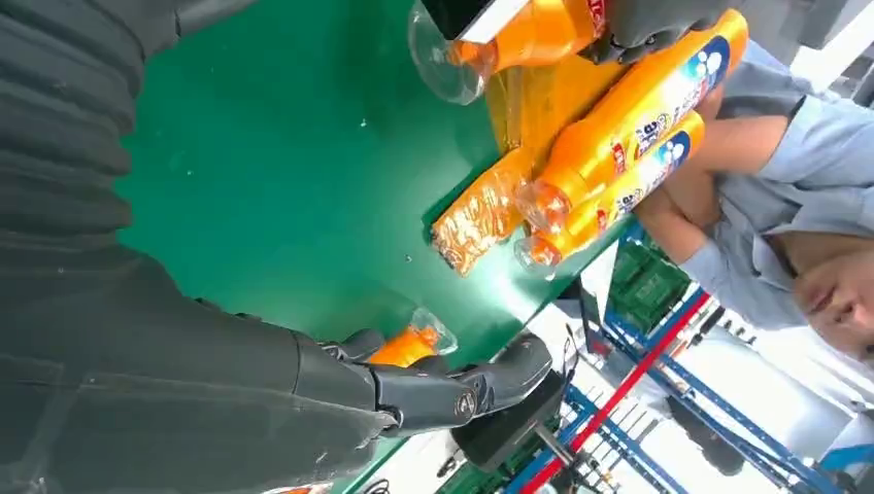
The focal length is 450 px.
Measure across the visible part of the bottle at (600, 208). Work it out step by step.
Physical span: about 30.2 cm
Edge pixels: (525, 265), (704, 130)
Apparent span = sqrt((704 - 525)^2 + (265 - 130)^2) = 224 px
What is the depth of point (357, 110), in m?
0.307
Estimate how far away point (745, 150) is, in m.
0.588
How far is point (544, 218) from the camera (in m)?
0.471
